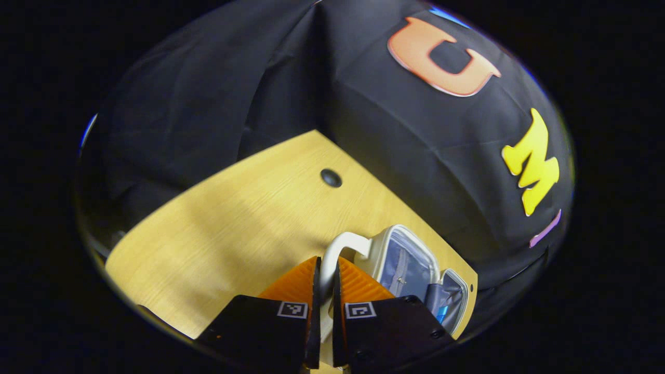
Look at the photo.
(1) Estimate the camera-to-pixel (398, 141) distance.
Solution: around 36.7 cm
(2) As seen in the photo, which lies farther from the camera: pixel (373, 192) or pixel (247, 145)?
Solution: pixel (247, 145)
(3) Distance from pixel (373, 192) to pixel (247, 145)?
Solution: around 45.3 cm
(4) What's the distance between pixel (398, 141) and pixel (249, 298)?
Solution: around 42.1 cm
